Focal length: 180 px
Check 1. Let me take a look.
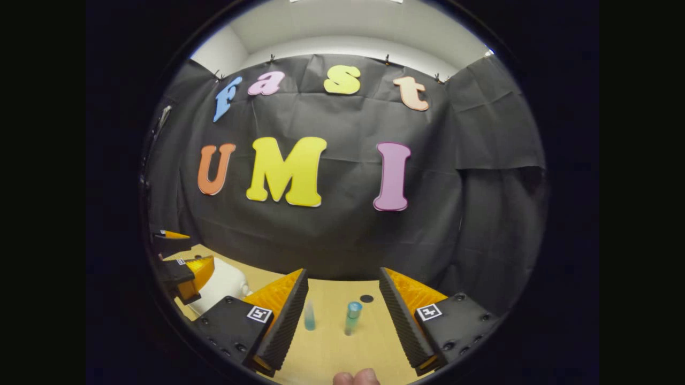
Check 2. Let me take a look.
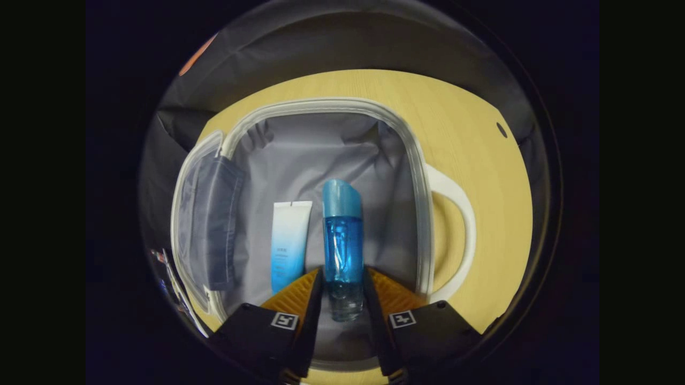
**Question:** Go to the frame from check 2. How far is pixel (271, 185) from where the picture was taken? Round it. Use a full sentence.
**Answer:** From where the picture was taken, pixel (271, 185) is about 22 cm away.

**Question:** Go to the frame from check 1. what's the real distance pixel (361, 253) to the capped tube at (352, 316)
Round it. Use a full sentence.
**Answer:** The Euclidean distance from pixel (361, 253) to the capped tube at (352, 316) measures 45 cm.

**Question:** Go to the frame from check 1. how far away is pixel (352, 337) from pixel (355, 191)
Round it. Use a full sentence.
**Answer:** The direct distance between pixel (355, 191) and pixel (352, 337) works out to 64 cm.

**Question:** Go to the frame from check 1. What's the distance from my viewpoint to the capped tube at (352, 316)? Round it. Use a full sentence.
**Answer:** Looking through the camera, the capped tube at (352, 316) is about 37 cm away.

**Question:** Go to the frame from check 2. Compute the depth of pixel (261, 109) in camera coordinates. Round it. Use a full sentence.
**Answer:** From the look of it, pixel (261, 109) is 17 cm from the camera.

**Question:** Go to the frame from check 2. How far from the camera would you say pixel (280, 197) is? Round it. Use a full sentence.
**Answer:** Measured from the camera, pixel (280, 197) is 21 cm away.

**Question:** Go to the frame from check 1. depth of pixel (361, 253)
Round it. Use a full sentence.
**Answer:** The depth of pixel (361, 253) is 81 cm.

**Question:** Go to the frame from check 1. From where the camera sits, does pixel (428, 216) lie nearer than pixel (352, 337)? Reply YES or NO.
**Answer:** NO

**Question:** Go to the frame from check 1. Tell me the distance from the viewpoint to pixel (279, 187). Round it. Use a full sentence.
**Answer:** From the look of it, pixel (279, 187) is 77 cm from the camera.

